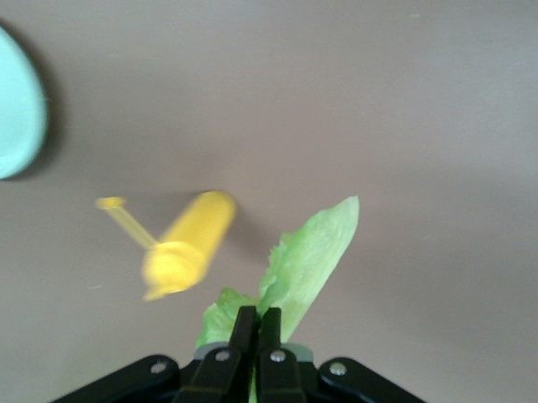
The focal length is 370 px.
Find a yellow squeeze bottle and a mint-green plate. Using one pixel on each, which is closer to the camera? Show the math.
Yellow squeeze bottle: at (177, 260), depth ≈ 30.5 cm
Mint-green plate: at (14, 111), depth ≈ 42.3 cm
Compare the depths: 30.5 < 42.3
Closer to the camera: yellow squeeze bottle
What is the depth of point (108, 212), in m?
0.465
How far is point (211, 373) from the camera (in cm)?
10.8
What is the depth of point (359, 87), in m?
0.385
